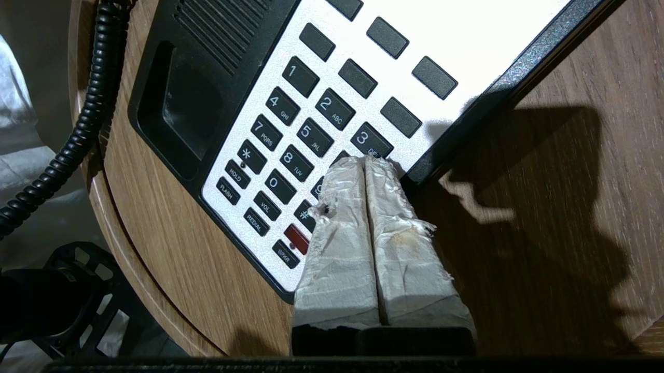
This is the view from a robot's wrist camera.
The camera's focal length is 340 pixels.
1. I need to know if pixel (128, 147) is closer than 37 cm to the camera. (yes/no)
Yes
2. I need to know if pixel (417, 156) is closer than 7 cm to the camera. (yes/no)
No
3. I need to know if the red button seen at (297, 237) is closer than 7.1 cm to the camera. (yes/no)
No
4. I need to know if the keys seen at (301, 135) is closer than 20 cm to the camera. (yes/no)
Yes
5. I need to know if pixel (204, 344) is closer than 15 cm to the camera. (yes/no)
No
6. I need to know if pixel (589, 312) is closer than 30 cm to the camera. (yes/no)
Yes
